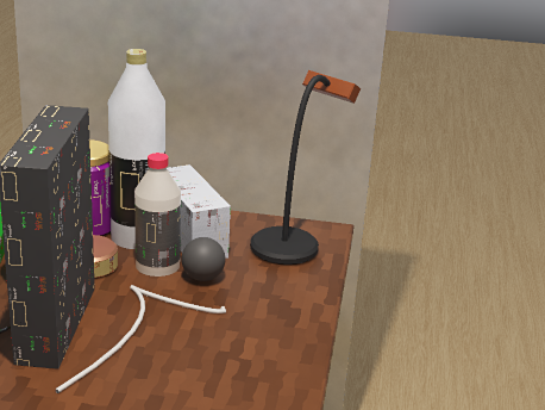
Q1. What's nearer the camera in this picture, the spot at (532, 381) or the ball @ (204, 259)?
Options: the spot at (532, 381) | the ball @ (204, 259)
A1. the ball @ (204, 259)

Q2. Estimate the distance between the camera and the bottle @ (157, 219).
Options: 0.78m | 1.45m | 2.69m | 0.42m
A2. 1.45m

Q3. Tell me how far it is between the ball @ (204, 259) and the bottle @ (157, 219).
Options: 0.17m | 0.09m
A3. 0.09m

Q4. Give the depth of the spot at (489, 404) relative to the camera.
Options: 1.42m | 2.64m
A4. 2.64m

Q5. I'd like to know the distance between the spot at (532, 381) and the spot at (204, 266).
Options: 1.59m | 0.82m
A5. 1.59m

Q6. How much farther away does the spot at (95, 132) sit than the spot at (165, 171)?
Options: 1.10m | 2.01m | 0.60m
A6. 0.60m

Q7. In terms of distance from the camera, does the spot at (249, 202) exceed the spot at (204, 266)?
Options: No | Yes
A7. Yes

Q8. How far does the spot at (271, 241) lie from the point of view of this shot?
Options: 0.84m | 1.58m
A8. 1.58m

